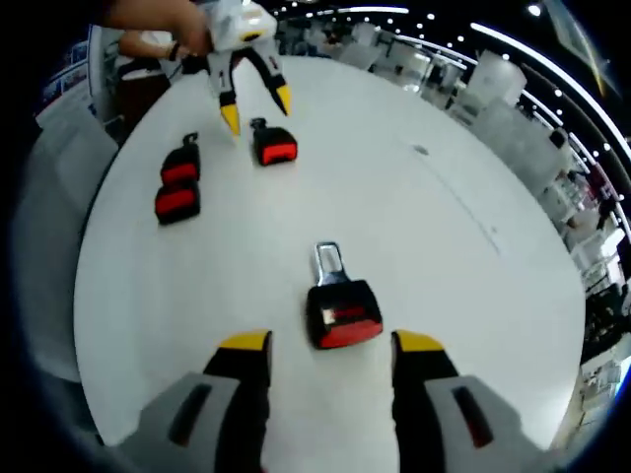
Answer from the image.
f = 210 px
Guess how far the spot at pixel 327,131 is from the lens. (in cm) ~32.6 cm
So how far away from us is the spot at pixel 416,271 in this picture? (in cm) ~19.4 cm
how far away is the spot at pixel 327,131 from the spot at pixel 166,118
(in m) ~0.388 m
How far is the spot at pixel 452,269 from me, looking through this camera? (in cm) ~20.2 cm
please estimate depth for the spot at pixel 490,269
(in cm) ~21.4 cm
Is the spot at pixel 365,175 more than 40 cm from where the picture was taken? nope
